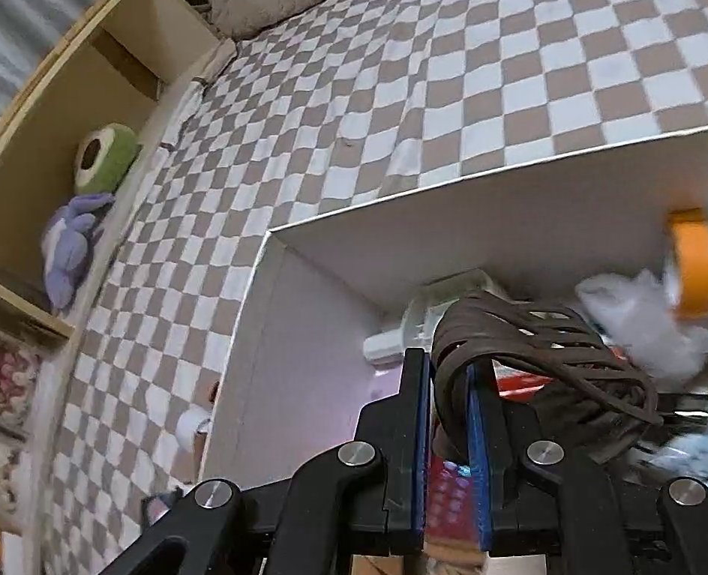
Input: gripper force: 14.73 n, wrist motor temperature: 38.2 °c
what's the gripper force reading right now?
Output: 14.73 n
Input: How far is the spot at (x=625, y=161) from where the picture was taken, in cm?
Output: 14.3 cm
Input: Which one is more in the foreground, the box at (x=593, y=188) or the spot at (x=320, y=21)?
Output: The box at (x=593, y=188)
Input: quick q: the spot at (x=667, y=432) under 9.9 cm from the cam?
Output: No
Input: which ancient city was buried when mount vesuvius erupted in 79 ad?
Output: pompeii was buried by the eruption, along with nearby towns like herculaneum.
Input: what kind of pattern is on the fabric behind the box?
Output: a checkered pattern
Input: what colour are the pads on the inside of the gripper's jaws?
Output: blue
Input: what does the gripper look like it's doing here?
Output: it seems to be picking up or putting down a bundled dark cord at an open box.
